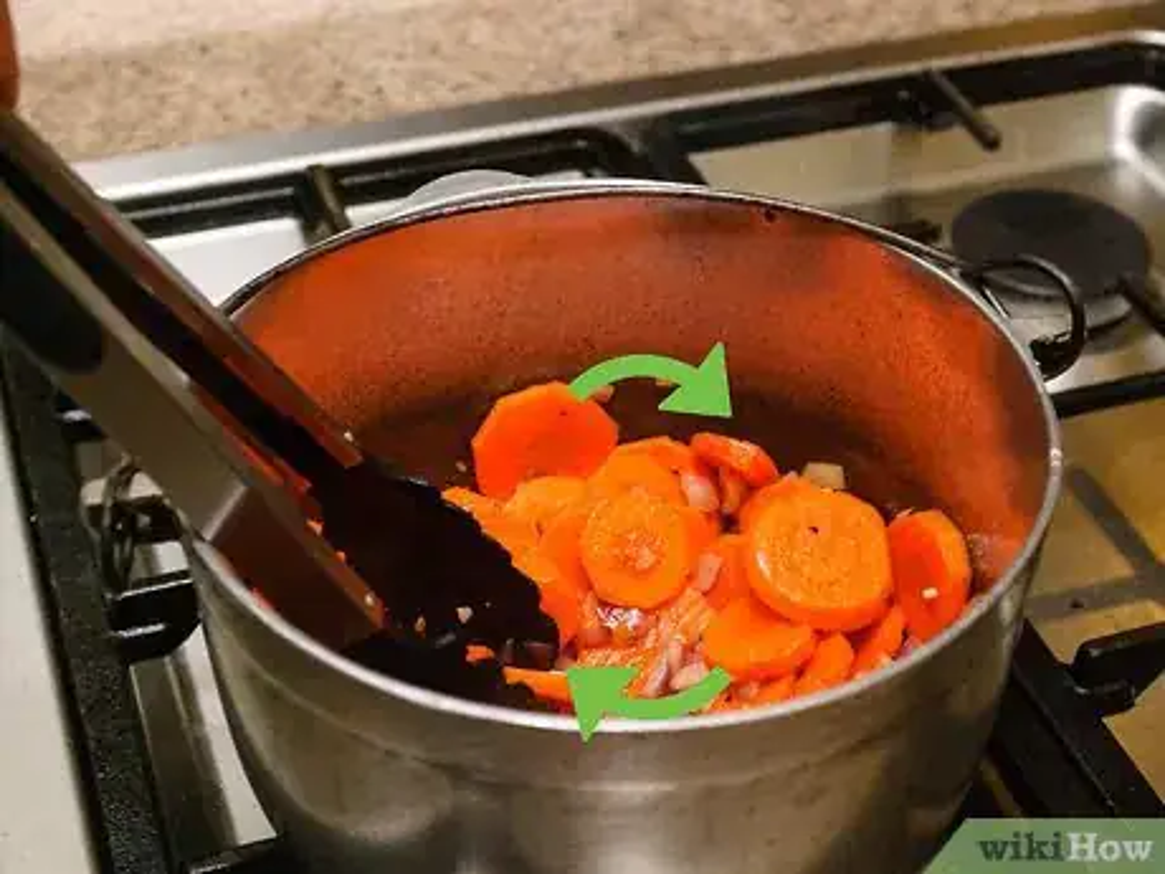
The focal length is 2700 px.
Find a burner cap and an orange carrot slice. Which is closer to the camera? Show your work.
Burner cap: pixel (1054, 236), depth ≈ 87.1 cm
Orange carrot slice: pixel (821, 558), depth ≈ 69.0 cm
Compare the depths: 69.0 < 87.1
Answer: orange carrot slice
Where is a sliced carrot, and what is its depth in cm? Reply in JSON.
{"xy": [540, 439], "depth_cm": 74.5}
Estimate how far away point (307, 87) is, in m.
0.956
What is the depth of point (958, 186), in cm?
91.3
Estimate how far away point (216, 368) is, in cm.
60.8
